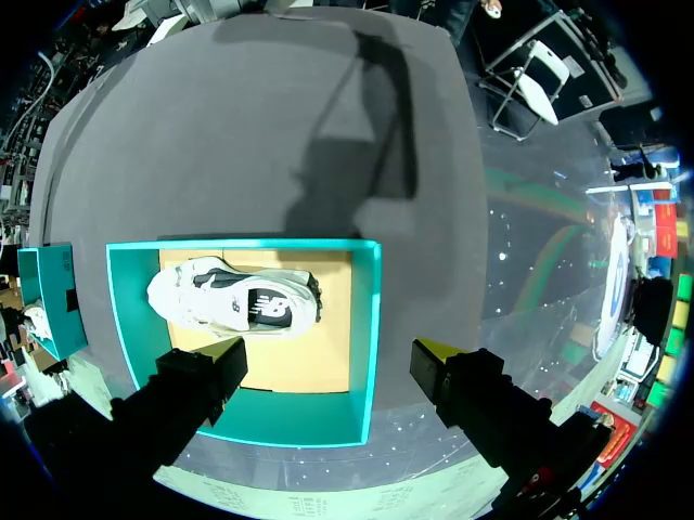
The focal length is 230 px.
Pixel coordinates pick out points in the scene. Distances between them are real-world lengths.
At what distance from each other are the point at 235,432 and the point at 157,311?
23.1 cm

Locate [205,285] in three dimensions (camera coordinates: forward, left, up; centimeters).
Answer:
(27.1, 17.9, -3.5)

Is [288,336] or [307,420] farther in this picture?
[307,420]

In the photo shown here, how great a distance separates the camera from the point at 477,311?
0.415 m

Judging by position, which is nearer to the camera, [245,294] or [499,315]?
[245,294]

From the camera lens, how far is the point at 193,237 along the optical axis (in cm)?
34.3

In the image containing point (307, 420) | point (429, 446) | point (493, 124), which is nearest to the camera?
point (307, 420)

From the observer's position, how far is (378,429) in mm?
1227

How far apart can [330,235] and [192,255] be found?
0.243m

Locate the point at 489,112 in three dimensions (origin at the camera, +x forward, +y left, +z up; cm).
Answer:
(114.9, -110.4, 107.9)

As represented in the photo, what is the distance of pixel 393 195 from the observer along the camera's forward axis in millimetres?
373

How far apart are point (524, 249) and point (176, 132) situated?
1.909m

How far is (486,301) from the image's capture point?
1.240 m

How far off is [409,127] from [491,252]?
1207 mm

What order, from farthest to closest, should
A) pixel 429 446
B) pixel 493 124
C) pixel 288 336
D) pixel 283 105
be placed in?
1. pixel 429 446
2. pixel 493 124
3. pixel 283 105
4. pixel 288 336

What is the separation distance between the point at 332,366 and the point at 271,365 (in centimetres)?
11.0

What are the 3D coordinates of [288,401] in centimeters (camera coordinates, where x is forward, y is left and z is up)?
(35.6, 9.1, -26.0)

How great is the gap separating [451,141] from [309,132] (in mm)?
277

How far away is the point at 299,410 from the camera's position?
1.099 ft

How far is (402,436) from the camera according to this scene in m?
1.251

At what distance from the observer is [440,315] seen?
40.4cm

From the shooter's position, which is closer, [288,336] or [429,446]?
[288,336]

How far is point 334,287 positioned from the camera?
371 mm
